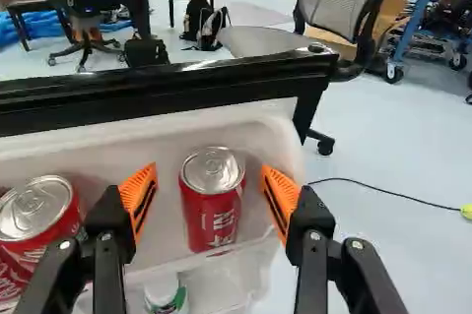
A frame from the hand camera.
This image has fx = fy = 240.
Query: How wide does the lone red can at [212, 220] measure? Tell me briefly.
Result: I'd put it at 49 mm.
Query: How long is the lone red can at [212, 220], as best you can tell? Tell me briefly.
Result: That's around 96 mm.
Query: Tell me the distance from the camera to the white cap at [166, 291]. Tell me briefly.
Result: Maybe 274 mm.
